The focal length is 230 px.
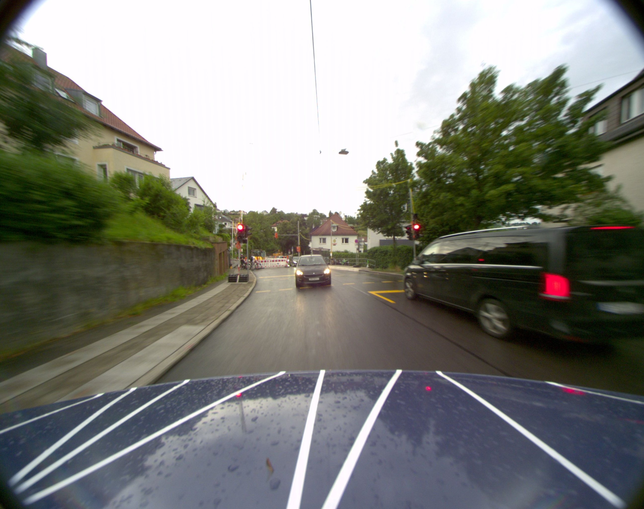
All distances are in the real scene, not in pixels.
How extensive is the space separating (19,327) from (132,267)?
2.61 metres

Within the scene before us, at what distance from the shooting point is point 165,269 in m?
7.50

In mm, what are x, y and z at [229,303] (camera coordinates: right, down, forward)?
(-3141, 1564, 7591)

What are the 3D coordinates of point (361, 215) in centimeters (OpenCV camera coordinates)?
(285, -312, 1686)

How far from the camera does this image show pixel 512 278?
11.5 feet

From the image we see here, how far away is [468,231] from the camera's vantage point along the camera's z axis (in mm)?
12029

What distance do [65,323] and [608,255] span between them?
857 centimetres

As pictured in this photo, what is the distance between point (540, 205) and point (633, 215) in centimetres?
615

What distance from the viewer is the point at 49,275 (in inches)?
155

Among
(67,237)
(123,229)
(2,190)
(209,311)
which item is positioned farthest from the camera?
(123,229)

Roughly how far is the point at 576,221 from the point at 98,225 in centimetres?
1450

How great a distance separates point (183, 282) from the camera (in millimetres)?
8759

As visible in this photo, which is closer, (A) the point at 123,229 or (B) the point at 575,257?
(B) the point at 575,257

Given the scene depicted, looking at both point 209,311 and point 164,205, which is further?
point 164,205

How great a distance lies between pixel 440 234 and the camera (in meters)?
16.8

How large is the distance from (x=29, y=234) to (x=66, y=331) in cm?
183

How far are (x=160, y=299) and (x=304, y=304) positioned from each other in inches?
177

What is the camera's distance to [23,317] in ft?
11.6

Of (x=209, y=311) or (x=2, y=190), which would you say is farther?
(x=209, y=311)

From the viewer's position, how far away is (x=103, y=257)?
5.08 meters

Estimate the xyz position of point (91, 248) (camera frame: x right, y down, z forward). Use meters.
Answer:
(-4.78, -0.17, 4.67)

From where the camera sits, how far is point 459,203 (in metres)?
9.65

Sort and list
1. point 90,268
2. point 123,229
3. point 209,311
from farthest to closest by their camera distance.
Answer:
point 123,229 → point 209,311 → point 90,268
